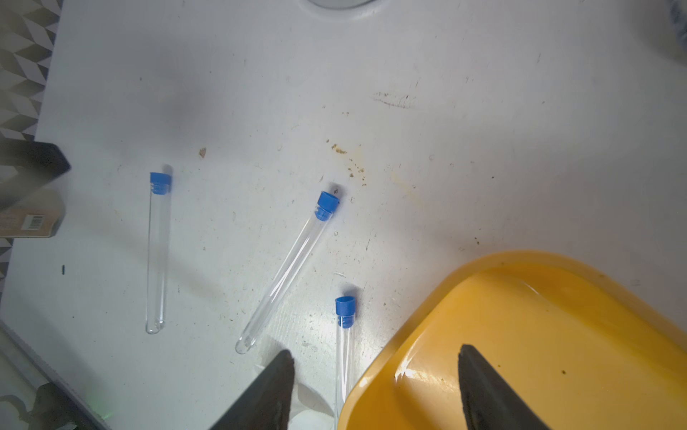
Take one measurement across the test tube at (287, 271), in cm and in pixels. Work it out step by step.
Actual span: about 16.7 cm
Edge pixels: (242, 353), (332, 194)
Span in pixels = sqrt((332 - 242)^2 + (353 - 194)^2) = 183 px
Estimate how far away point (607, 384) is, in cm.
14.4
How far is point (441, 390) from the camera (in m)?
0.17
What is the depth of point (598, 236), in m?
0.15
